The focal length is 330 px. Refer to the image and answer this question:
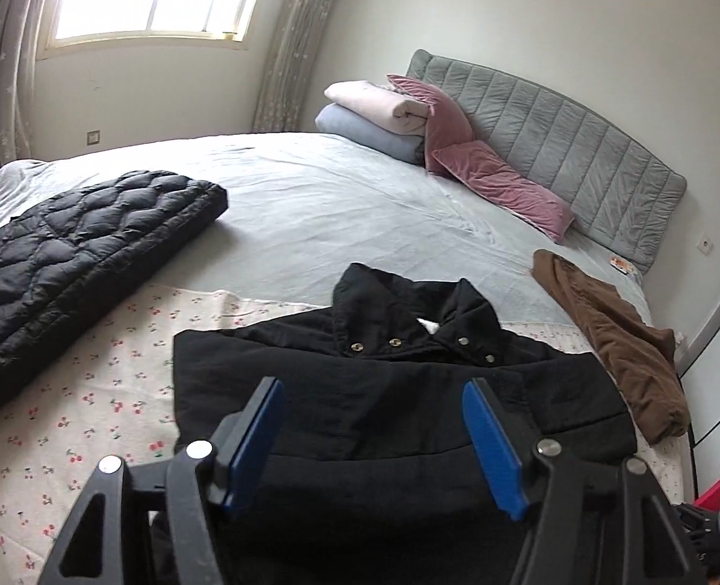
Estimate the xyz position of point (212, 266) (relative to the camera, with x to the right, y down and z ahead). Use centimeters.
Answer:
(-21.8, -4.0, 45.3)

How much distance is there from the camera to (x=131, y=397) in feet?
0.816

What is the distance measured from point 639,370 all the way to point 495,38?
6.367ft

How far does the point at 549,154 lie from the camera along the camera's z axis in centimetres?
129.0

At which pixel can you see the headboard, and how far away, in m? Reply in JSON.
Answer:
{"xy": [572, 143], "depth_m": 1.217}

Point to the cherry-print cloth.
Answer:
[92, 393]

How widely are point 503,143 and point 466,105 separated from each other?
287 millimetres

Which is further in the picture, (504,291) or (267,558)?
(504,291)

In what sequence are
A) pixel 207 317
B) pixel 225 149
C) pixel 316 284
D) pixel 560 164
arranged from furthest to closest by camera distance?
1. pixel 560 164
2. pixel 225 149
3. pixel 316 284
4. pixel 207 317

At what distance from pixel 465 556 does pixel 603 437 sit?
25.6cm

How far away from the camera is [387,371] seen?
31.8 cm

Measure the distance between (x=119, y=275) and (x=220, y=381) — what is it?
0.672ft

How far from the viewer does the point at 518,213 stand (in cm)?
118.1

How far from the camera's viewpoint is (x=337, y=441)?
25.7 centimetres

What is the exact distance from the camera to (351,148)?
132.5cm

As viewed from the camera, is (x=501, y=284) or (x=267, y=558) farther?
(x=501, y=284)

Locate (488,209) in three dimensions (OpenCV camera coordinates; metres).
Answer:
(0.487, -0.321, 1.156)

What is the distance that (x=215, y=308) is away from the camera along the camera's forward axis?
382mm

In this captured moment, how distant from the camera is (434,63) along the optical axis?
147.6 cm
